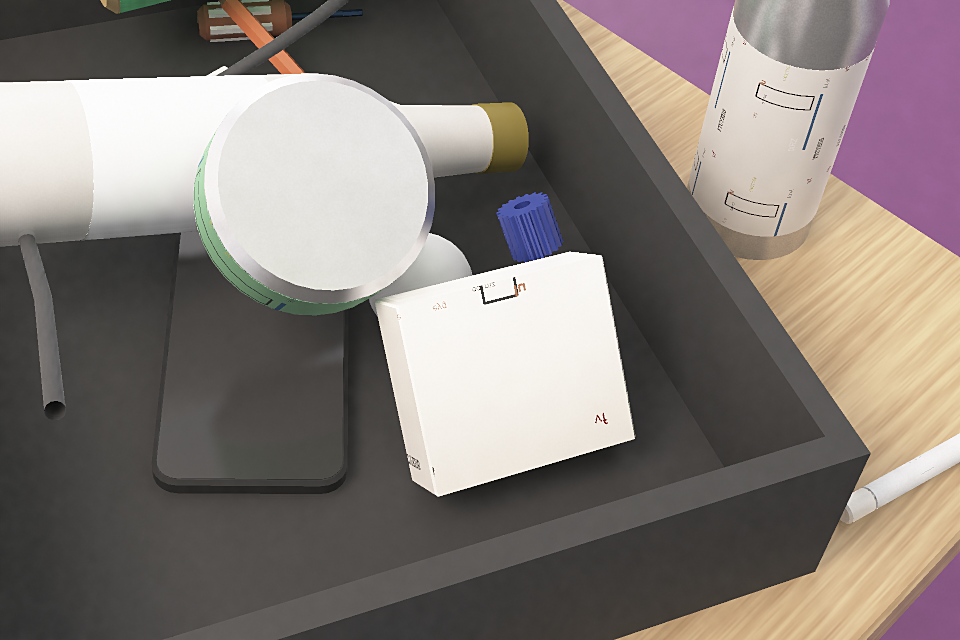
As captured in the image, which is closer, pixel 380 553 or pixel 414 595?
pixel 414 595

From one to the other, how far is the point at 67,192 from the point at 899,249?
1.200 feet

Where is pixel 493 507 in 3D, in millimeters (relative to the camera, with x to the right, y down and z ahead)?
(5, 71, 571)

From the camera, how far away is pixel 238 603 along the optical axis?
535 mm

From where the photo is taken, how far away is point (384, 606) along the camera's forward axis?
0.457 meters

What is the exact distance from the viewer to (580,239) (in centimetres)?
66.8

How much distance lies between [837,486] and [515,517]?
12.1 centimetres

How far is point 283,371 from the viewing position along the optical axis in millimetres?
595

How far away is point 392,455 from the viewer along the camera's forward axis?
58.2 centimetres

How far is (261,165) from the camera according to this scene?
1.759 ft

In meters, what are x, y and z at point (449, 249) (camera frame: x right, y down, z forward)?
(-0.012, -0.028, 0.602)

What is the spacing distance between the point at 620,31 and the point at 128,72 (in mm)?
1640

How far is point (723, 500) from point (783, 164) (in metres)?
0.189

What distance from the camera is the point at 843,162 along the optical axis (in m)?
2.127

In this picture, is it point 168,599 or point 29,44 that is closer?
point 168,599

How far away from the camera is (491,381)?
1.808ft

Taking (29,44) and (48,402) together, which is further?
(29,44)
